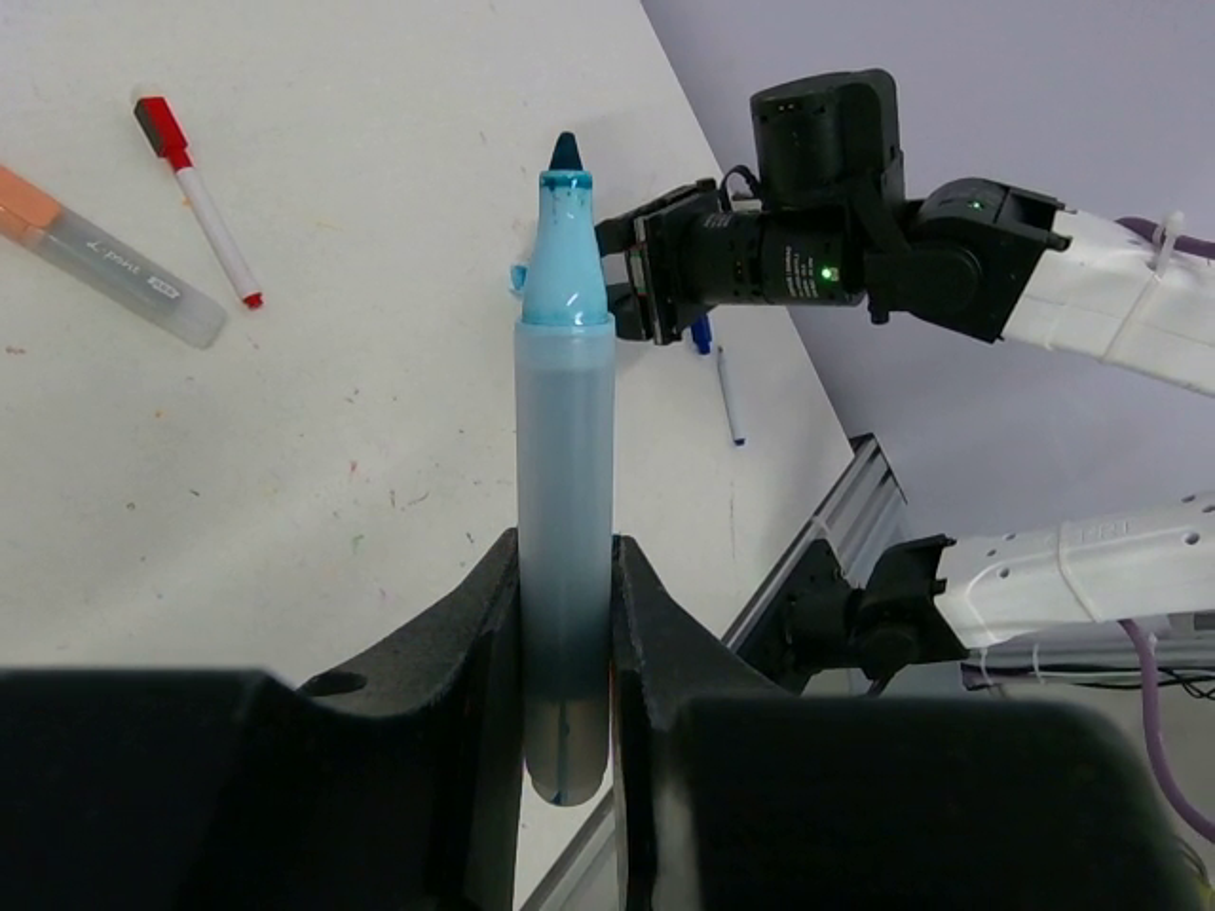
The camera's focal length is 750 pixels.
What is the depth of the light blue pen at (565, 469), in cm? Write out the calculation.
Real span ≈ 1.4 cm
Endpoints: (517, 469), (612, 469)
Span in pixels = 612 - 517 = 95 px
Distance from the camera = focal length * real span / span in pixels = 750 * 1.4 / 95 = 11.1 cm
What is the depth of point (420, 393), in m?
0.43
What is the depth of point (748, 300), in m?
0.45
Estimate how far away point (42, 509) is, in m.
0.29
